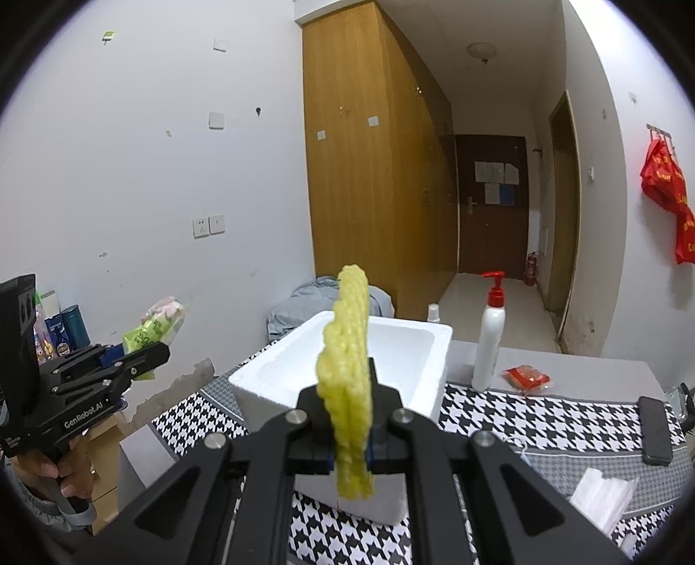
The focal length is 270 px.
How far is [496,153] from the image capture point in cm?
285.7

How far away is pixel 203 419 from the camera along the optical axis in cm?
36.1

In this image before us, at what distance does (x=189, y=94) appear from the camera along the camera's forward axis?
78.4 centimetres

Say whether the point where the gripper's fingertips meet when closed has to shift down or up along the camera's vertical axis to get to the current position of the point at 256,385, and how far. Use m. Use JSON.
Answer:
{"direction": "down", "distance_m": 0.040}

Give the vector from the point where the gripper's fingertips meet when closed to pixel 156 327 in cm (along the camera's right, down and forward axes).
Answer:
(-15.6, -1.1, 4.4)

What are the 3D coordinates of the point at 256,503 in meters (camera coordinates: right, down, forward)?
(-0.020, 0.045, 0.042)

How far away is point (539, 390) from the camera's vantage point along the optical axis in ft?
1.161

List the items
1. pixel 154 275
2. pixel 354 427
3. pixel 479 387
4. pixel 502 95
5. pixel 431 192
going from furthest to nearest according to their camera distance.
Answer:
1. pixel 502 95
2. pixel 431 192
3. pixel 154 275
4. pixel 479 387
5. pixel 354 427

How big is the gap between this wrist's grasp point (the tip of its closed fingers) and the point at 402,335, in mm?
183

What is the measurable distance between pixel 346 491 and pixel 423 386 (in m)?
0.131

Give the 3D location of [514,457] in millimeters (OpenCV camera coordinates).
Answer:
(45, 43, 51)

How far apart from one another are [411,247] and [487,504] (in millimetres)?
1750

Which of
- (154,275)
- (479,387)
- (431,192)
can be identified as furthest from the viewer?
(431,192)

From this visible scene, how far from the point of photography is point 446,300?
2748mm

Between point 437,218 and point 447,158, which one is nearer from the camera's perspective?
point 437,218

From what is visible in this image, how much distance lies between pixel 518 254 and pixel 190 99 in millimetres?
3922

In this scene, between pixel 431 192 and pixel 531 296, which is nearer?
pixel 431 192

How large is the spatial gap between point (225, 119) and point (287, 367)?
131.0 cm

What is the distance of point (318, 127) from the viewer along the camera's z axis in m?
1.436

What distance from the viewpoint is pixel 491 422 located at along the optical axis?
1.051 ft

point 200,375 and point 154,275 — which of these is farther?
point 200,375

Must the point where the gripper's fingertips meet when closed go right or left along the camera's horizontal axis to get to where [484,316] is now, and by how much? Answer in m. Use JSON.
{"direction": "right", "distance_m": 0.206}

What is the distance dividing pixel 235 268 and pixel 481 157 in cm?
346.6

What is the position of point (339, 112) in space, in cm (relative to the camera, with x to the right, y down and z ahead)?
(-5.4, -111.1, 133.5)

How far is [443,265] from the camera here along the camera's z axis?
2.751 meters

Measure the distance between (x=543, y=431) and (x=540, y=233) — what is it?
3493 mm

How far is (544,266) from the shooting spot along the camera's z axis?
98.09 inches
